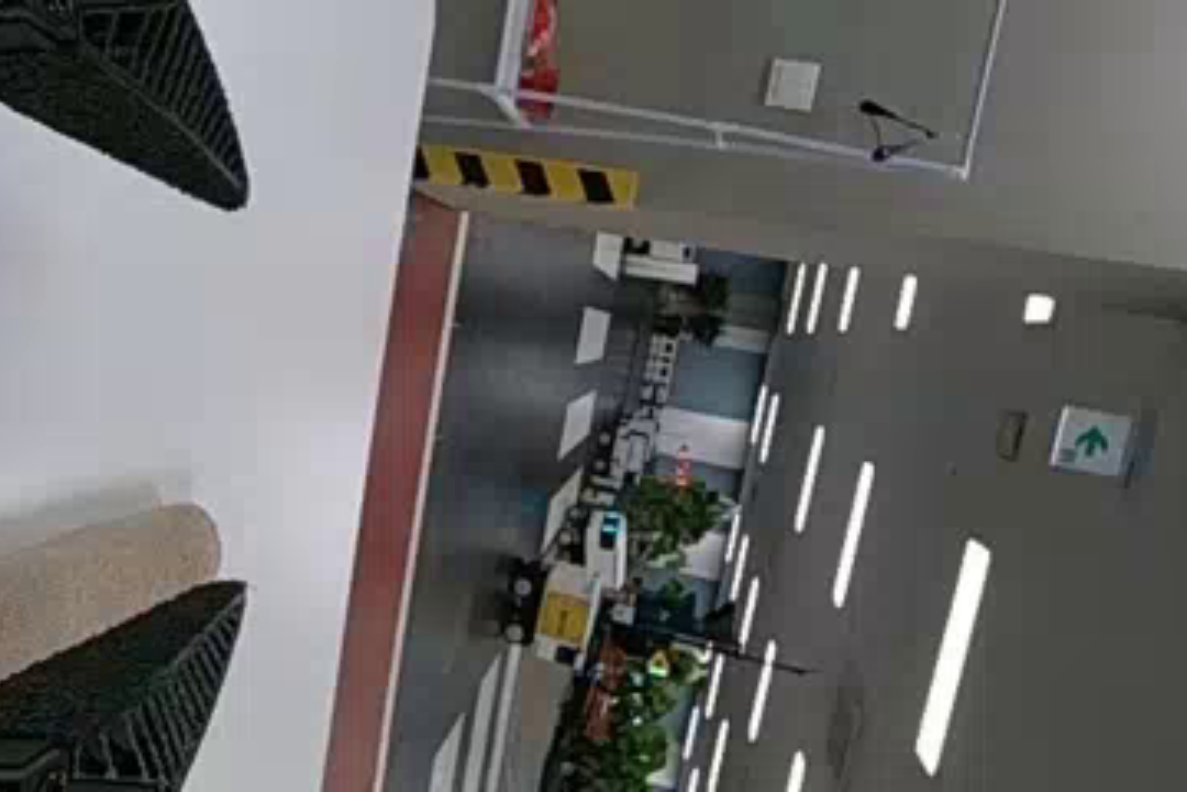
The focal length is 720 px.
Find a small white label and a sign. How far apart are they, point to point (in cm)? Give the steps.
Small white label: pixel (792, 80), depth ≈ 188.7 cm
Sign: pixel (1096, 433), depth ≈ 259.2 cm
Offset across the image ≈ 168.7 cm
Depth offset = 259.2 − 188.7 = 70.5 cm
Distance = √(offset across the image² + depth offset²) = √(168.7² + 70.5²) = 182.8 cm
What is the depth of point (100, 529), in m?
0.310
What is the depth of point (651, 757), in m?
10.252
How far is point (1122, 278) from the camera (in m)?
1.928
